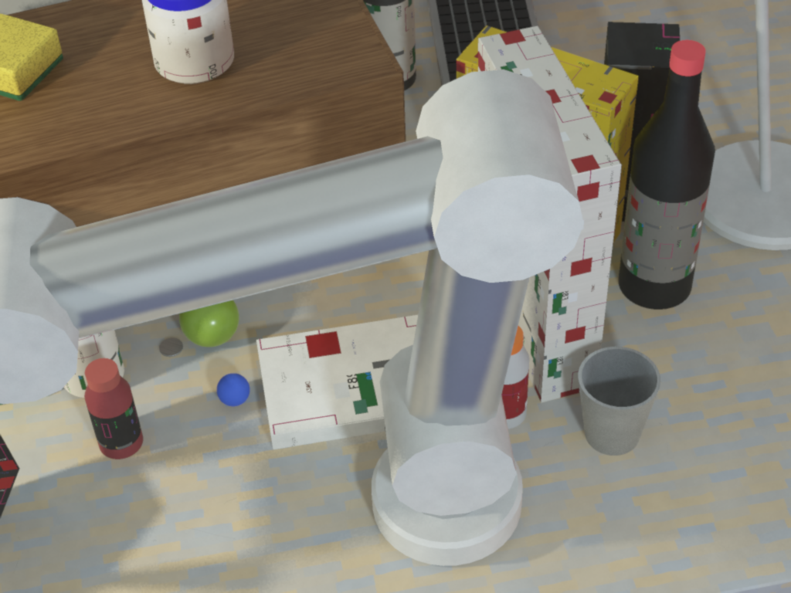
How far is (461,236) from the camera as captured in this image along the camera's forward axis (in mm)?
1007

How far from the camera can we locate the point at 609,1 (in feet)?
6.07

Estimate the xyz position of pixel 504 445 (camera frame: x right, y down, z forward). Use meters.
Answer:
(0.090, 0.123, 1.203)

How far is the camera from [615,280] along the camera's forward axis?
1523 mm

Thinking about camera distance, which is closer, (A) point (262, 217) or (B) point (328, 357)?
(A) point (262, 217)

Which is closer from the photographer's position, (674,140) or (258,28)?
(674,140)

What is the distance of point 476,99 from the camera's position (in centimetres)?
102.5

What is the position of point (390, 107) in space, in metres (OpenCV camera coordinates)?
(-0.005, -0.184, 1.426)

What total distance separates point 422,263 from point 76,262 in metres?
0.57

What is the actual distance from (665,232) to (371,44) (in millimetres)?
340

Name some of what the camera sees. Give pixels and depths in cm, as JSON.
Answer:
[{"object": "coin", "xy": [171, 347], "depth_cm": 147.7}, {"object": "cup", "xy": [617, 388], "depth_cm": 138.1}]

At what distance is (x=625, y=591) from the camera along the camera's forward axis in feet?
4.17

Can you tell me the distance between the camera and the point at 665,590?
1.27m

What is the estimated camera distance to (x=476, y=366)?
1137mm

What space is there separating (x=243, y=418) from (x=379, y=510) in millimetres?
191

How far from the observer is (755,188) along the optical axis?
1585mm

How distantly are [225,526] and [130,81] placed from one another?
17.16 inches
